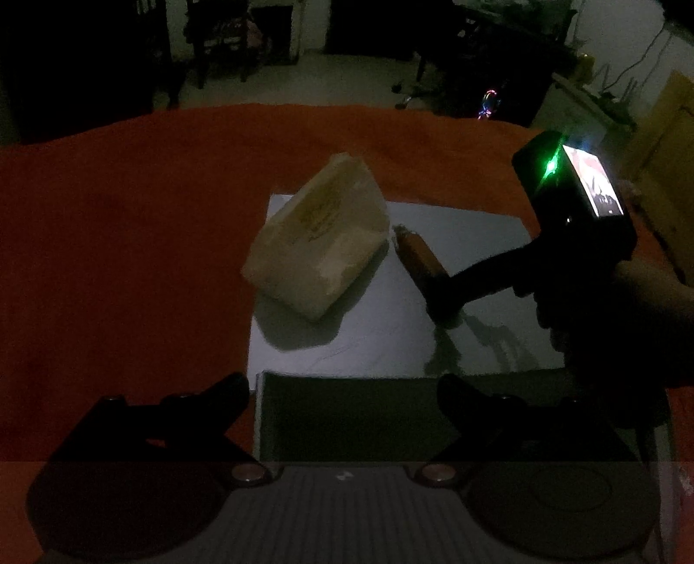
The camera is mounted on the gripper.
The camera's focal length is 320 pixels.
[request] Tell me how far it is between the spot at pixel <301, 270> and the spot at pixel <242, 440>.
[A] 318 mm [B] 157 mm
[reply] B
[request] Please verify whether the lens is less than 100 mm from the spot at pixel <545, 363>.
[A] Yes [B] No
[reply] B
[request] From this vantage point, how far off is the spot at pixel <242, 440>?
[A] 140 mm [B] 260 mm
[reply] B
[request] Find the depth of the spot at pixel <316, 63>.
[A] 1074 mm [B] 1999 mm
[reply] B
[request] the depth at the spot at pixel <552, 94>?
[A] 515 mm [B] 878 mm [C] 302 mm
[reply] B
